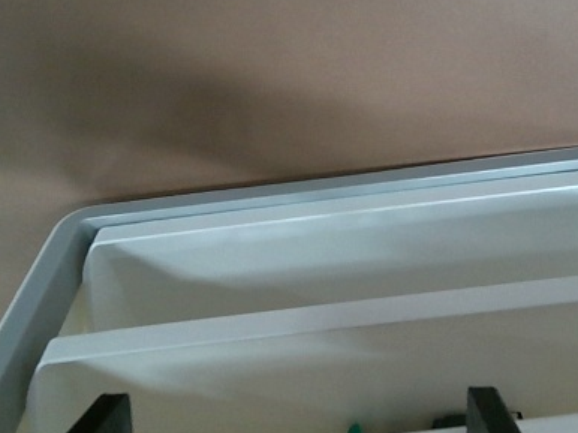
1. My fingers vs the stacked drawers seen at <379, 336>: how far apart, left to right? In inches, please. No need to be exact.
Estimate: 1 inch to the right.
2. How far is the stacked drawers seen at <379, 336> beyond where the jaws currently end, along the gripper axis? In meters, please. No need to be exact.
0.05 meters forward.
